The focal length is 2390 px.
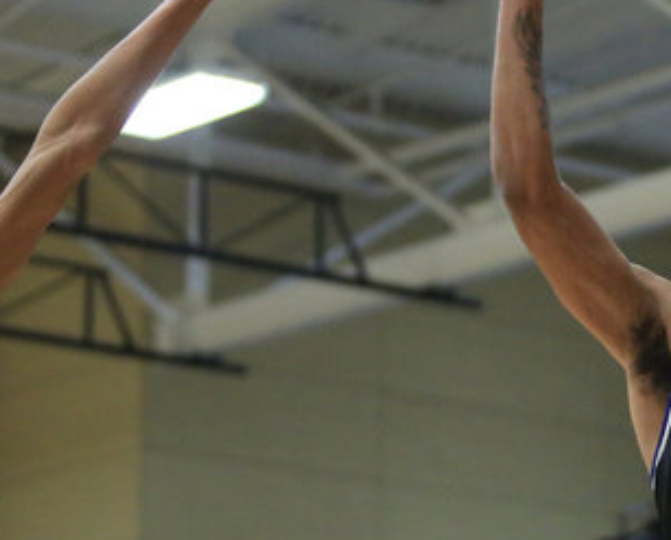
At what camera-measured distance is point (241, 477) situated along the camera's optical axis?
24114 mm

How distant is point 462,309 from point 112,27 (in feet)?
17.5

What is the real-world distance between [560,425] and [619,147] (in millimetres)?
3230

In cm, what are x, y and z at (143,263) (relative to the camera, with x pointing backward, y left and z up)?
(-2396, 191, 7)

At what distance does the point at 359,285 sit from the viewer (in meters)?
21.8

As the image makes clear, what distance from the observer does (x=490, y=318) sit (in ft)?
84.7

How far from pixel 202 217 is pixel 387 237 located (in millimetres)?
4125

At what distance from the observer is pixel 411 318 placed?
25.4 m

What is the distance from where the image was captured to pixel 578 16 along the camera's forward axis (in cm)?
2151

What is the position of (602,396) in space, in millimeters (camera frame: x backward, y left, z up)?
(-26415, -2954, -1406)

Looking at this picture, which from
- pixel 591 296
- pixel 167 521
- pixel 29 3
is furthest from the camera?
pixel 167 521

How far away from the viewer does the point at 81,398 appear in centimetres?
2442

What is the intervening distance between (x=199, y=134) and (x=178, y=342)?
7.29 ft

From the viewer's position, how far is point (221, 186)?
2459cm

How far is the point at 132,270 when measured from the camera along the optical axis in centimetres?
2384

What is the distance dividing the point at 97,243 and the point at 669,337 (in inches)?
740

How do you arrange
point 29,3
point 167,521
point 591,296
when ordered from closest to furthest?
point 591,296 → point 29,3 → point 167,521

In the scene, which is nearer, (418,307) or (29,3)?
(29,3)

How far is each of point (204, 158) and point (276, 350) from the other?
3.12 m

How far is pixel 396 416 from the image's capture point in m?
25.2

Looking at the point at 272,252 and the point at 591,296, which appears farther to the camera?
the point at 272,252

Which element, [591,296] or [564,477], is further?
[564,477]

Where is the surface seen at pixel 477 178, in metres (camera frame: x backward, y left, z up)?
(-24.27, -1.44, 0.93)
